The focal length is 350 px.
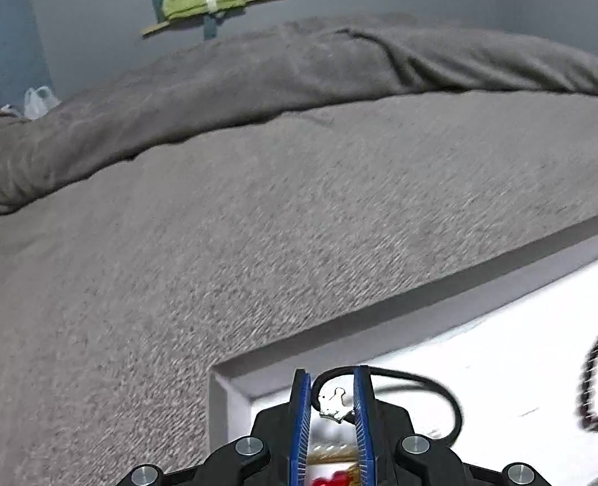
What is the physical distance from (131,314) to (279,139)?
0.976ft

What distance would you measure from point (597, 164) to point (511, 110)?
0.597ft

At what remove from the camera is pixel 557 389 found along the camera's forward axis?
0.115 m

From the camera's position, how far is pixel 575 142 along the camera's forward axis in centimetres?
31.2

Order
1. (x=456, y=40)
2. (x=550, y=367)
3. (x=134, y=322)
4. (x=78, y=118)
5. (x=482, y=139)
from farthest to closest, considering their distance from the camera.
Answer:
1. (x=78, y=118)
2. (x=456, y=40)
3. (x=482, y=139)
4. (x=134, y=322)
5. (x=550, y=367)

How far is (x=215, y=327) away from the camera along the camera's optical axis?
0.199 metres

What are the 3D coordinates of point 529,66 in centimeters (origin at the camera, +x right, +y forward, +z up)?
(41.3, 48.2, 35.5)

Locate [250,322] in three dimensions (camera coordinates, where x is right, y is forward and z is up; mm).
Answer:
(-29, 197, -46)

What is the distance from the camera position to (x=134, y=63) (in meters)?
1.694

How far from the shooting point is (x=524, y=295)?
0.156 m

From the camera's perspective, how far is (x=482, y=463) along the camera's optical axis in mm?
103

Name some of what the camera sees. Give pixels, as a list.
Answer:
- small silver charm (334, 407)

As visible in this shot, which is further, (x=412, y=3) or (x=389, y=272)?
(x=412, y=3)

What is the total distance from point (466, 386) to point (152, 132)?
0.582 metres

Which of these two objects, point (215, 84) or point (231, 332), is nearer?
point (231, 332)

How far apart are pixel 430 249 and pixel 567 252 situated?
0.090 metres

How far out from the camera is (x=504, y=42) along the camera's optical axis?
0.499 metres

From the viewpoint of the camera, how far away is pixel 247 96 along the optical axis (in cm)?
52.5
